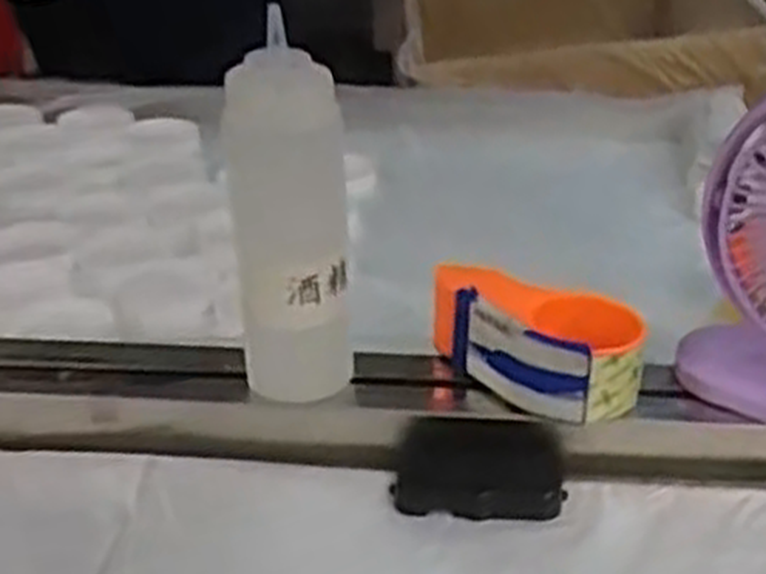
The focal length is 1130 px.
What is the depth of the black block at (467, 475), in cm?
74.7
